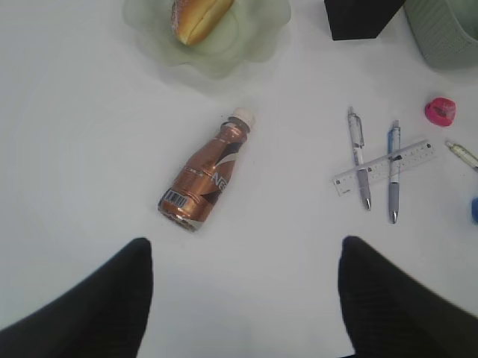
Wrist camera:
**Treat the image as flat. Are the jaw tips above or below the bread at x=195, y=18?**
Below.

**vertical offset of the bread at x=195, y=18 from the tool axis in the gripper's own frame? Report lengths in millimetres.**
81 mm up.

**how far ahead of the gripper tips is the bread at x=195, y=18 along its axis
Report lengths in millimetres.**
About 410 mm.

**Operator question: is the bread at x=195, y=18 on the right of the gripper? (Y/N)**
N

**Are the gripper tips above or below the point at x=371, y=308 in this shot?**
Above.

